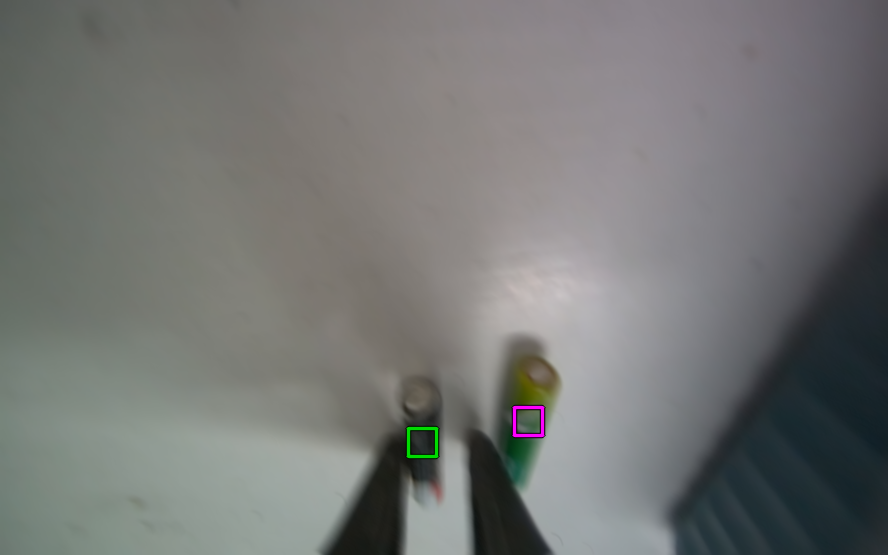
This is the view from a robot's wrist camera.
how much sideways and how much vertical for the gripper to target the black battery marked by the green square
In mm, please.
Slide 5 mm to the left and 16 mm up.
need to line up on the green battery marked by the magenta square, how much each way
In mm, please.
Translate 22 mm to the right and 22 mm up.
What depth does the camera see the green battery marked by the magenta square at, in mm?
Its depth is about 77 mm.
